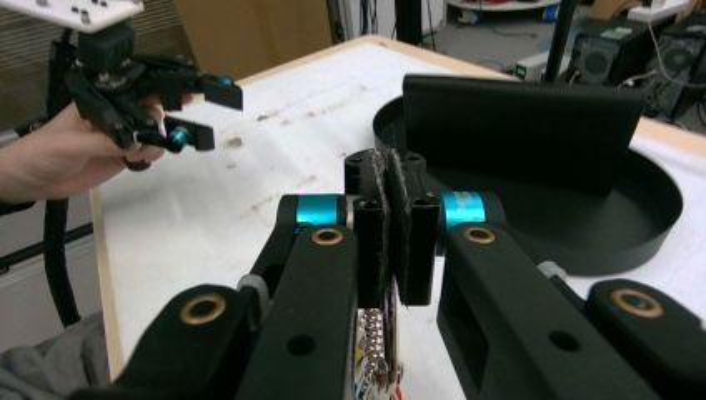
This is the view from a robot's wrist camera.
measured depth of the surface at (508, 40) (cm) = 231
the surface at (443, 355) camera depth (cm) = 23
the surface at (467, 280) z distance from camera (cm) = 7
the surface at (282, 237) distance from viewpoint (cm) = 9
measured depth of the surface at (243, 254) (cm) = 32
